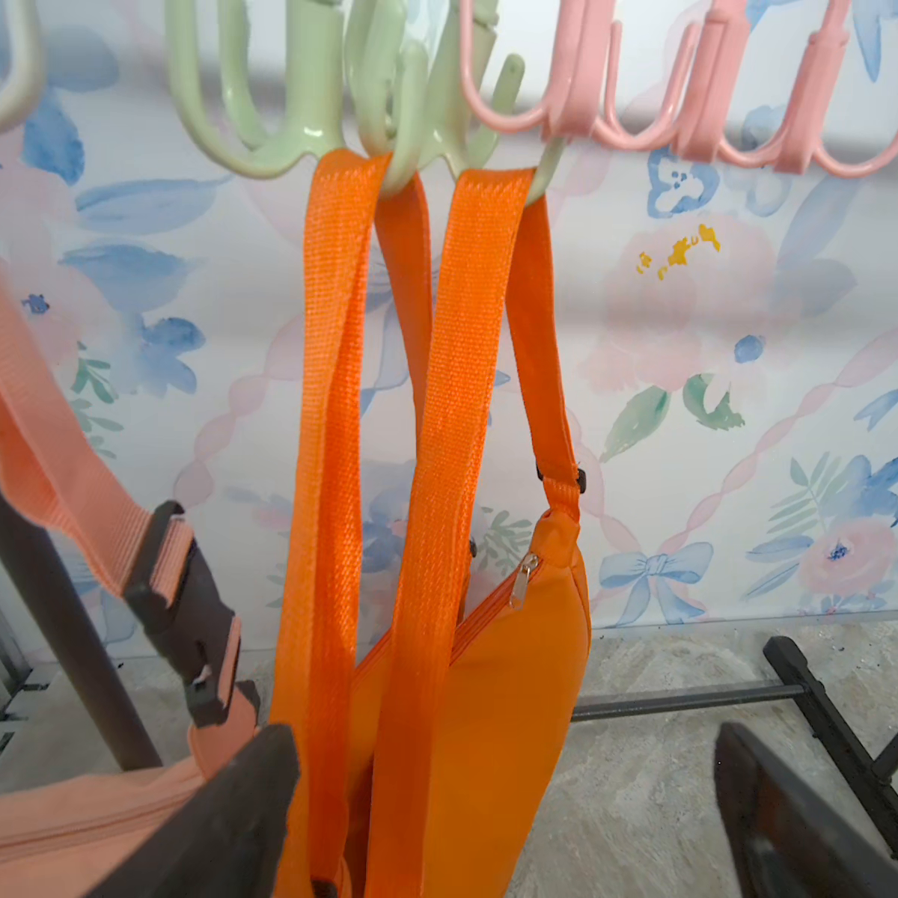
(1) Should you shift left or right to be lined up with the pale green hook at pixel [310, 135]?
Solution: left
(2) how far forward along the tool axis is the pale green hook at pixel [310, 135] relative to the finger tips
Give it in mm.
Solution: ~107mm
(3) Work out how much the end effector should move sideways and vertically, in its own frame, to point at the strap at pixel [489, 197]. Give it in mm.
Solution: left: 5mm, then up: 85mm
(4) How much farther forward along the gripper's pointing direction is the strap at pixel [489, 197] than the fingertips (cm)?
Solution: ~10.5cm
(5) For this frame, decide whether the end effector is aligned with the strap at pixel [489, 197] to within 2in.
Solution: no
